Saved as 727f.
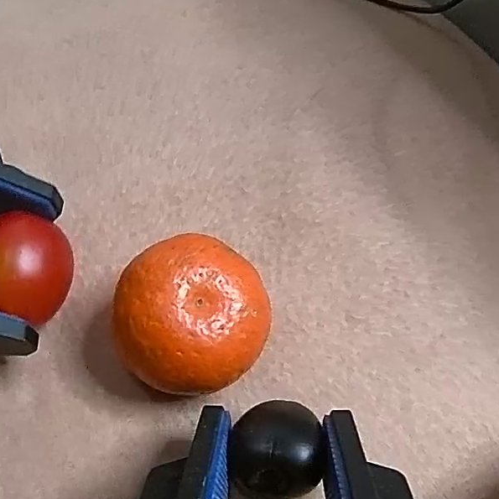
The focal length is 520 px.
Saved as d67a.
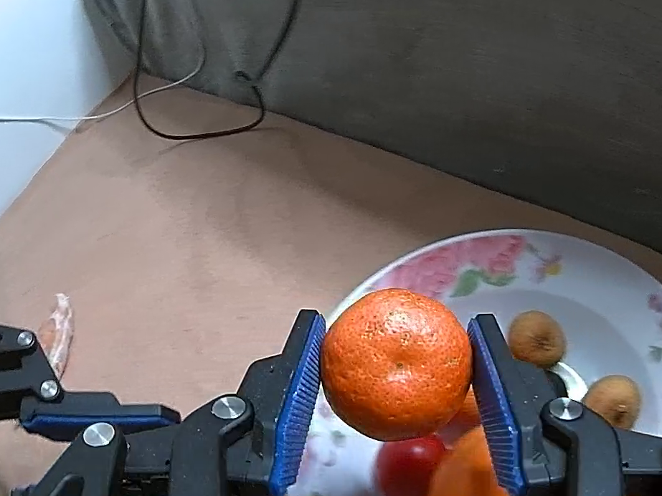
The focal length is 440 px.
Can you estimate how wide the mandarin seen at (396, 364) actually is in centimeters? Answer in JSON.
{"value_cm": 3.8}

